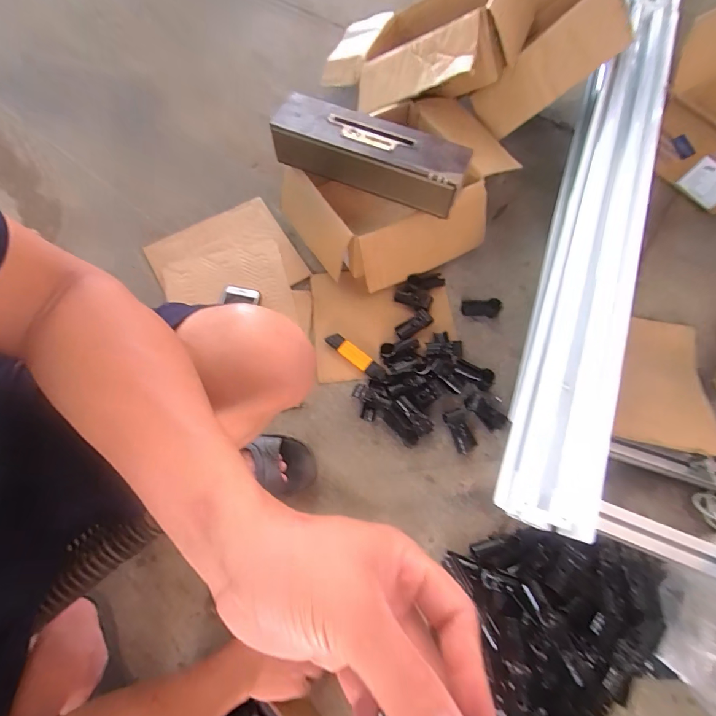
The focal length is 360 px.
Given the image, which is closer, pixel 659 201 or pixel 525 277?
pixel 525 277

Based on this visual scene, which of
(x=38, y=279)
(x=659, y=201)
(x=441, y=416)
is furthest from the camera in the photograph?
(x=659, y=201)

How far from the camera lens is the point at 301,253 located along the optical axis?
33.27 inches

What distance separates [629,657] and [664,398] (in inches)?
17.30

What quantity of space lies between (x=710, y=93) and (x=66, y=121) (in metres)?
1.92

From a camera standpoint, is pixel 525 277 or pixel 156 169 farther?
pixel 156 169

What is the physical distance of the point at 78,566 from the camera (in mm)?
427

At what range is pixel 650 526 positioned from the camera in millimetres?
517

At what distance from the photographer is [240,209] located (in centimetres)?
89.0

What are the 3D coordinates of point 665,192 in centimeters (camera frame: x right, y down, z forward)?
(87.2, -47.0, 102.9)

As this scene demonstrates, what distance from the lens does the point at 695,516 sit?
0.67 metres

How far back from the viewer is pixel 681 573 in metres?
0.57

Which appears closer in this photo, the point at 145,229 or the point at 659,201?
the point at 145,229

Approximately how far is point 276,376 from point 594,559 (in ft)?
2.10

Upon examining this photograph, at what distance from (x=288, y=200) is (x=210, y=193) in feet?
1.18

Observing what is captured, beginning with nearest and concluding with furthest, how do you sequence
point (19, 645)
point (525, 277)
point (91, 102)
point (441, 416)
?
point (19, 645) → point (441, 416) → point (525, 277) → point (91, 102)

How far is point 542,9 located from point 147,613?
170.8 centimetres

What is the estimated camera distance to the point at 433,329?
769mm

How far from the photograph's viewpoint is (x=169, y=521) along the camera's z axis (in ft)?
0.69

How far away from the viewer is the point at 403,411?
0.69m

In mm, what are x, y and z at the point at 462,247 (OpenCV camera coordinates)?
(228, -242, 796)

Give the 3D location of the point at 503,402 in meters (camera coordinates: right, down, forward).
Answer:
(0.295, 0.090, 0.735)

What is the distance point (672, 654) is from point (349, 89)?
4.536 feet
